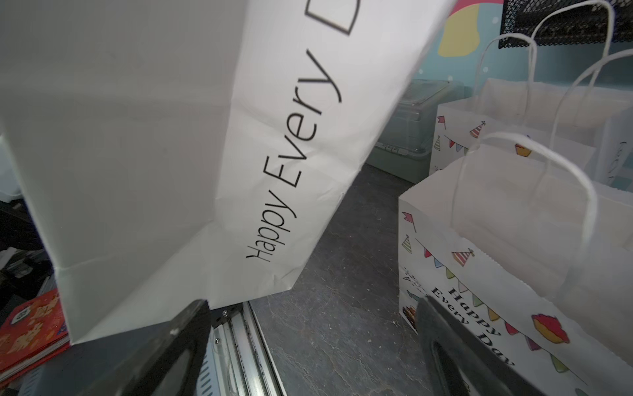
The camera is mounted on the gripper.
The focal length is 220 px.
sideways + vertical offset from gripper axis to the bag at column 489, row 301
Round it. 7 in right, 4 in down
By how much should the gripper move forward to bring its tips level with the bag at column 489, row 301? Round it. approximately 3 in
